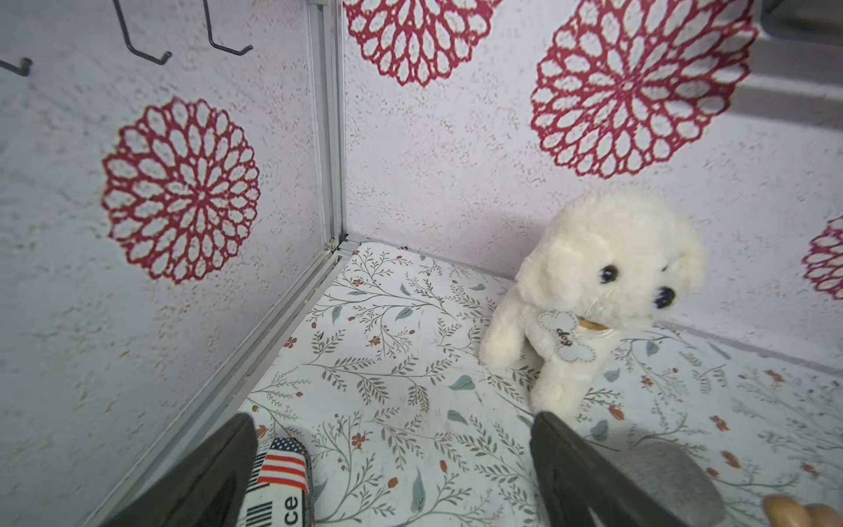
**Measure the sideways offset of the white plush dog @ (587, 292) from the jaws.**
right by 14 cm

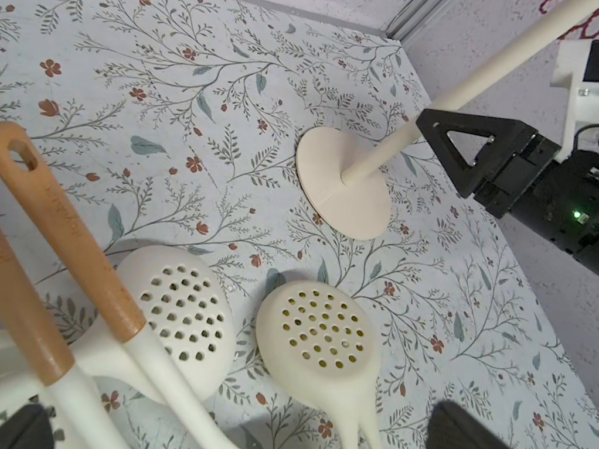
**Measure the sideways offset of the perforated cream heads @ (315, 334) from the jaws.**
right by 5 cm

